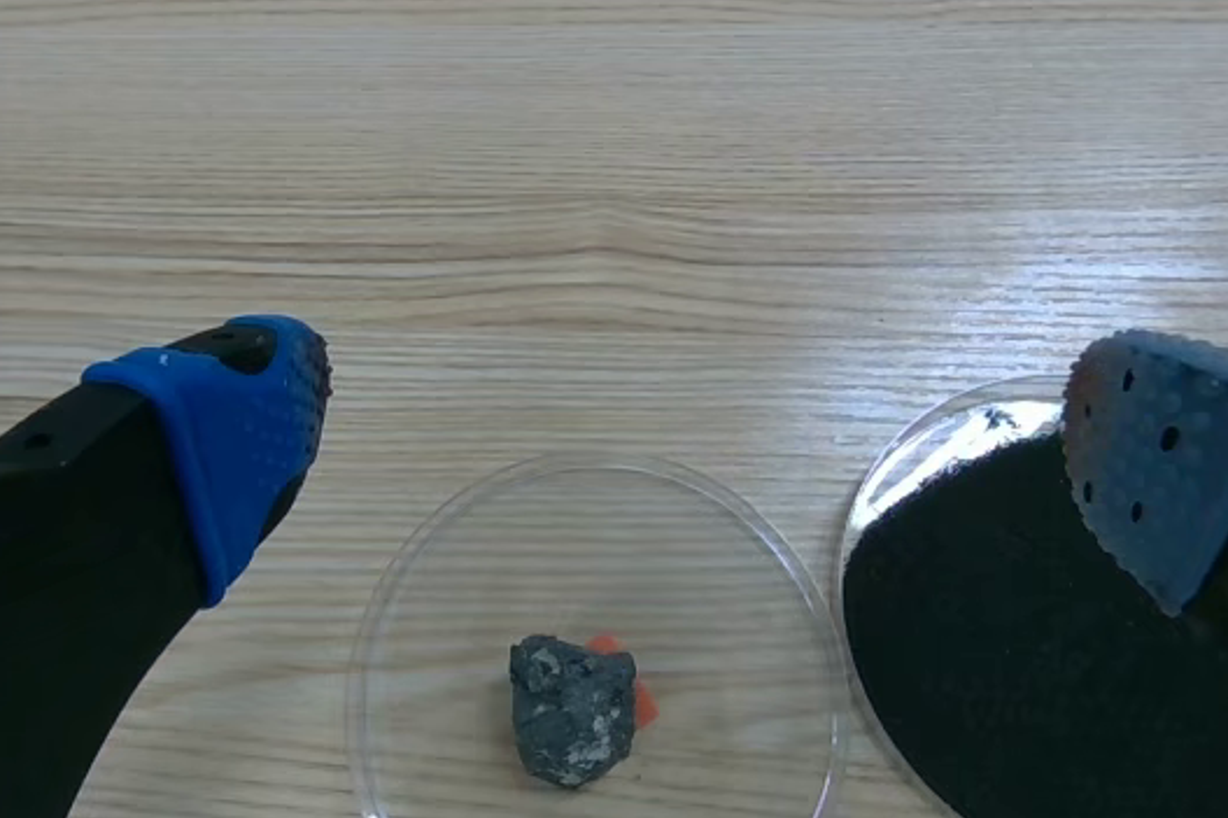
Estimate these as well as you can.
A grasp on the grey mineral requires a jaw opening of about 0.02 m.
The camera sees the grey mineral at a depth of 0.16 m.
